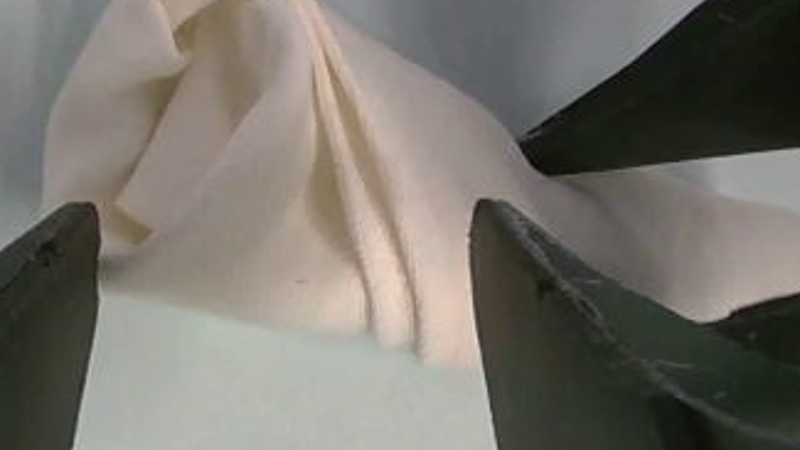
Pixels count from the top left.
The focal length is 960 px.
- distance, fingertips to the cloth at (281, 175): 0.6 inches
